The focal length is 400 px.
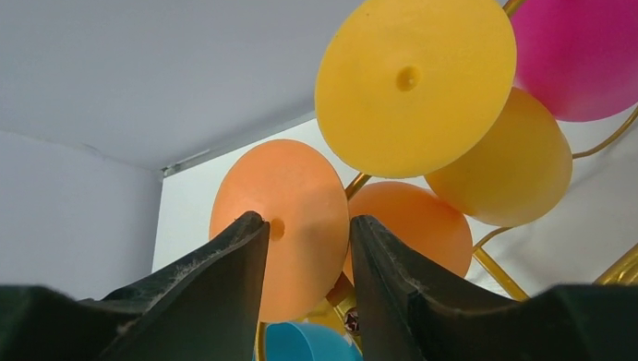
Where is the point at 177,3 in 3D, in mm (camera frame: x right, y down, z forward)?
(-165, -208, 457)

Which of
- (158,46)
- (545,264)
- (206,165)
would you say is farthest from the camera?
(206,165)

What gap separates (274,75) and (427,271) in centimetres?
55.0

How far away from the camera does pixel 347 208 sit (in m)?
0.142

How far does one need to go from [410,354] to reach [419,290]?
0.043 ft

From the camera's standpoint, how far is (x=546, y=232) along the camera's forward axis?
0.408m

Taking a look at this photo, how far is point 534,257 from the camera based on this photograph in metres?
0.410

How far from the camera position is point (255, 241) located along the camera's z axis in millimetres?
120

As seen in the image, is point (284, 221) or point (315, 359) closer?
point (284, 221)

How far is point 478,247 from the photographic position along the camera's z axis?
1.419ft

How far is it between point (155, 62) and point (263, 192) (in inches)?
19.22

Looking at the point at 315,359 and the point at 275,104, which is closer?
the point at 315,359

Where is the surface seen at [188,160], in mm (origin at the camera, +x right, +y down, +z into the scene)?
(-300, -47, 915)

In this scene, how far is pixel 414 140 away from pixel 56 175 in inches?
35.56

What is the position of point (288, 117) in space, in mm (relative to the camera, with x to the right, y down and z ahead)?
(-54, -113, 712)

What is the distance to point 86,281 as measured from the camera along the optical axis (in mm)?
831

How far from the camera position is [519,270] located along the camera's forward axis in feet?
1.364

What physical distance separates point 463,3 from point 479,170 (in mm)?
97

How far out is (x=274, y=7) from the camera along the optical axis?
46.6 cm

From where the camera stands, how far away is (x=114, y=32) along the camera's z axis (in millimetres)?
506

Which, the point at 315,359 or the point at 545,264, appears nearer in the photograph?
the point at 315,359

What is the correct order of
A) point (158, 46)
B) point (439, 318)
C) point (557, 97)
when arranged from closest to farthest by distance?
point (439, 318) < point (557, 97) < point (158, 46)

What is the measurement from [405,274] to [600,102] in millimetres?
192
